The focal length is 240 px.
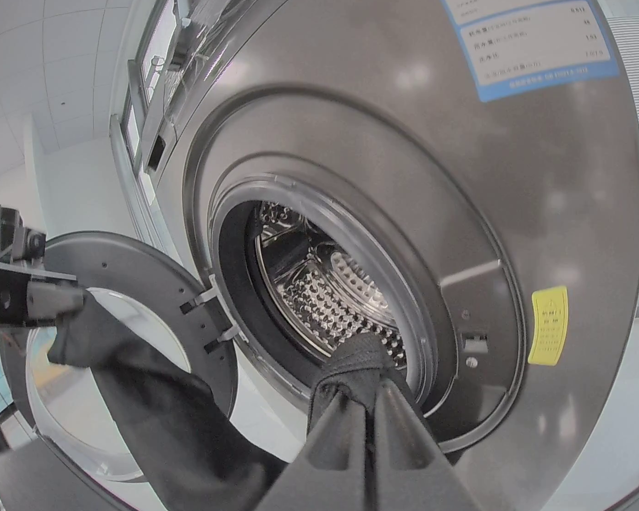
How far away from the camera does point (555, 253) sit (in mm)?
79

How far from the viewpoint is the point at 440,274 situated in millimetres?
135

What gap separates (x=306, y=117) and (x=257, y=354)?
40.8cm

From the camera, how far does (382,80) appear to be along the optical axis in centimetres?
10.2

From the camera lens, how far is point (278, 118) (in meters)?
0.165

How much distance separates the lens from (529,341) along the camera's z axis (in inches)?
4.00

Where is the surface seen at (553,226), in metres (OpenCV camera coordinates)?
(0.106, -0.013, 0.076)

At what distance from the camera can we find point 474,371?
141 mm

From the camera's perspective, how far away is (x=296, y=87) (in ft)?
0.450

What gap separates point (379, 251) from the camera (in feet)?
0.512

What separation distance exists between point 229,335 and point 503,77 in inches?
18.34

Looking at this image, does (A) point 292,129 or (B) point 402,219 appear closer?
(B) point 402,219

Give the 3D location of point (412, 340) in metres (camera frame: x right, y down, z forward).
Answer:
(0.068, 0.065, 0.165)

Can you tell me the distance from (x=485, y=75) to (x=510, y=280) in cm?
10.3

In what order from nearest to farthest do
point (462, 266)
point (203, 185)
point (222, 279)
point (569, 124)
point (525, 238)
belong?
point (569, 124)
point (525, 238)
point (462, 266)
point (203, 185)
point (222, 279)

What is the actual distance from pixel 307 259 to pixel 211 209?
0.326 metres

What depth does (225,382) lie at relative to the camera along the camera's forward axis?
39.4 cm

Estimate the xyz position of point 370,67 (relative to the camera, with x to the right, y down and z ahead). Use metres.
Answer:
(0.023, -0.099, 0.103)

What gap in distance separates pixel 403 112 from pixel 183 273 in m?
0.396

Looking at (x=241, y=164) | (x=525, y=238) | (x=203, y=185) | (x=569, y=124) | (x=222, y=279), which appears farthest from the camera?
(x=222, y=279)

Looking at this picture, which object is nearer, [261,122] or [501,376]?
[501,376]

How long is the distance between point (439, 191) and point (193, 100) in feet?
0.852

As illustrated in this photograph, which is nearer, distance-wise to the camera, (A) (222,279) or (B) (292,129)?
(B) (292,129)
